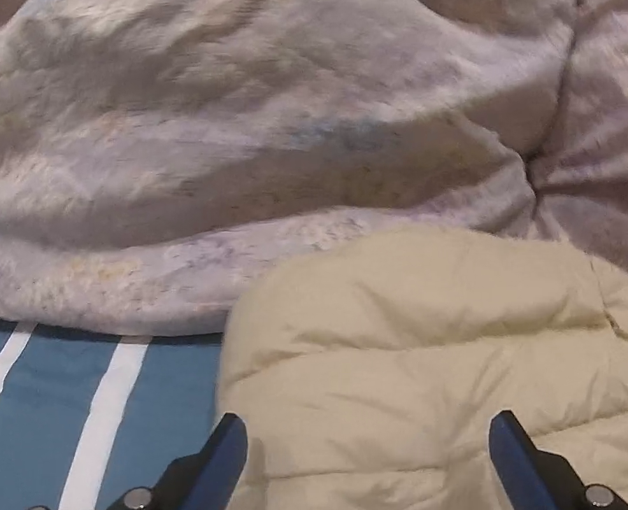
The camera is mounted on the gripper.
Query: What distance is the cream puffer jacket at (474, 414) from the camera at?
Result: 12.8 cm
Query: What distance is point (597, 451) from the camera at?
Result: 10.9 cm
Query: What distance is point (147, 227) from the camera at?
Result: 25.2 cm
